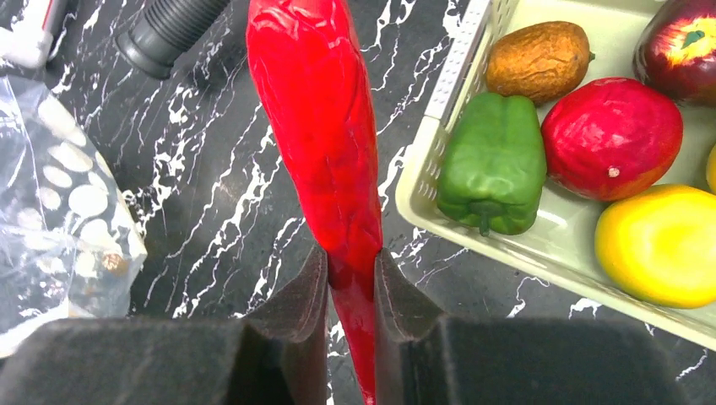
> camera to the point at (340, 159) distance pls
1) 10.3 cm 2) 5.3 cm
1
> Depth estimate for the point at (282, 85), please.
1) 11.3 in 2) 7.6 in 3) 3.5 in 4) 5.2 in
3
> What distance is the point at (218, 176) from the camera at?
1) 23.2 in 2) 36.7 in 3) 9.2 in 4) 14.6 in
4
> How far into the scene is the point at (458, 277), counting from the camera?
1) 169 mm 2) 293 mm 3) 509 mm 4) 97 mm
2
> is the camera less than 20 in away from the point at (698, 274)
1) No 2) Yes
2
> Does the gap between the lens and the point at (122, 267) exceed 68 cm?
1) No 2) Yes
1
